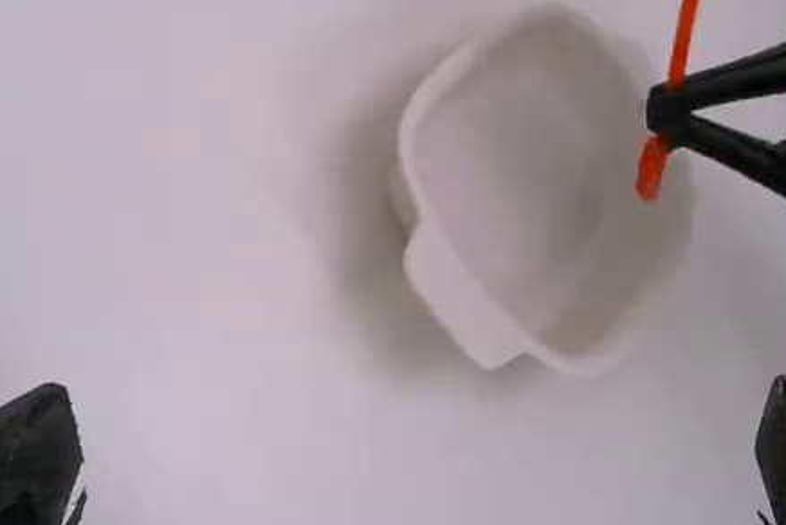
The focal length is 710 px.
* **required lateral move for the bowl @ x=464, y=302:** right
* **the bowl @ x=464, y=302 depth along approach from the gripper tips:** 141 mm
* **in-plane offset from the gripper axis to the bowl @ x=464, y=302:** 17 mm right, 88 mm down
